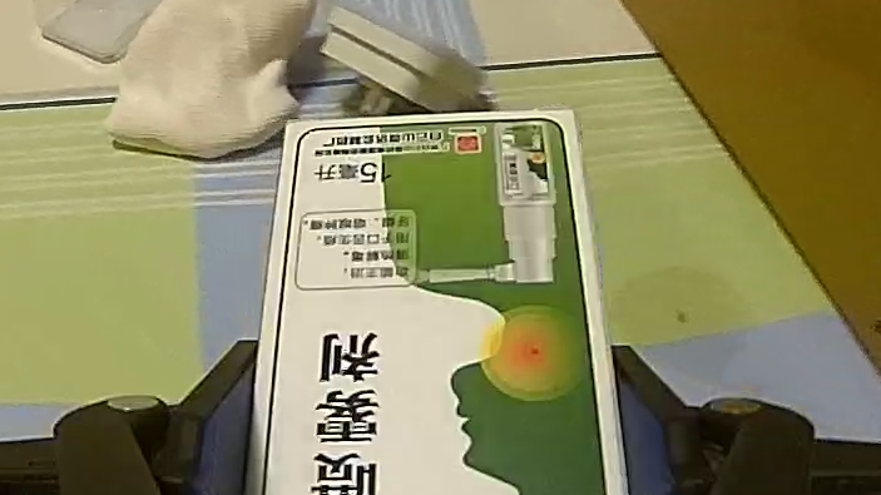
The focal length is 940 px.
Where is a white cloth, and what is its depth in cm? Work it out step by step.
Location: (208, 57)
Edge pixels: (130, 44), (285, 75)
Size in pixels = sqrt((285 - 130)**2 + (75 - 44)**2) = 158 px
Real size ~ 7.4 cm
Depth = focal length * real size / size in pixels = 940 * 7.4 / 158 = 44.0 cm
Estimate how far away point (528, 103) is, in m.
0.459
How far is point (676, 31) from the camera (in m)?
0.467
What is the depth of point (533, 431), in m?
0.127
